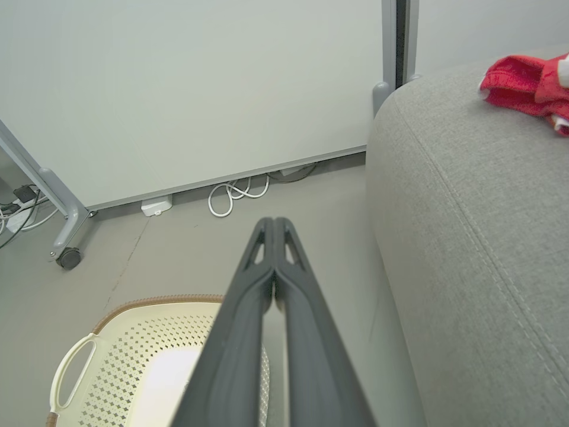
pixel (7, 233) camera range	103.7cm
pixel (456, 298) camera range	22.0cm
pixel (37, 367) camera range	59.9cm
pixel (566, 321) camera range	15.9cm
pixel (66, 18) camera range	54.9cm
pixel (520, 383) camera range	16.4cm
